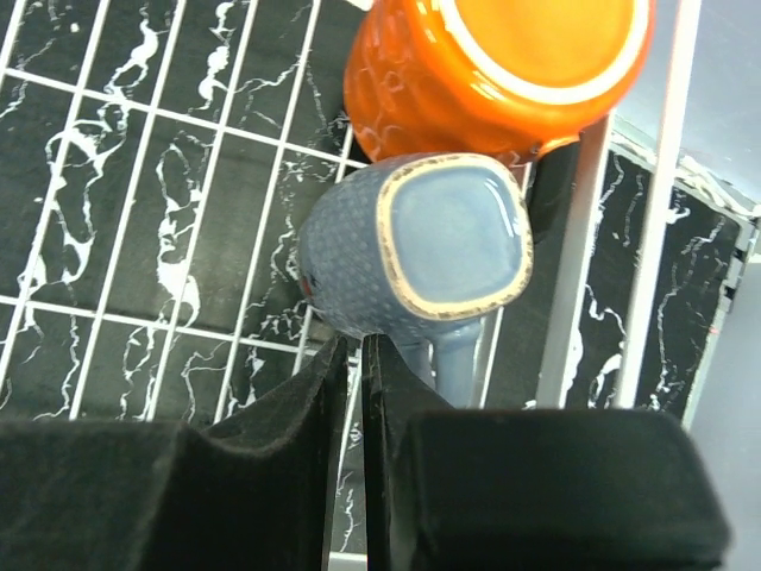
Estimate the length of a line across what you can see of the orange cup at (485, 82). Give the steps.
True size ≈ 10.8 cm
Endpoints: (344, 82), (633, 82)
Size in pixels = 633 - 344 = 289 px
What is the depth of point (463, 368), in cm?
13.9
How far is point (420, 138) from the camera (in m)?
0.161
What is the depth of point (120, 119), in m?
0.223
